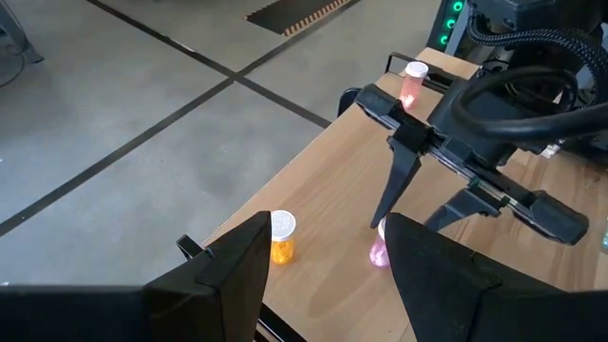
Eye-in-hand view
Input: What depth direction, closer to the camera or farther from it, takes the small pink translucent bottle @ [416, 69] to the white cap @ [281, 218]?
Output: closer
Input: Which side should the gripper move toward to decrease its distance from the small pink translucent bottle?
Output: right
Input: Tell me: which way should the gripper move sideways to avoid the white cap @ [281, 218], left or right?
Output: right
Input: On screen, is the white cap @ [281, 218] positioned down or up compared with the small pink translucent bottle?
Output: down
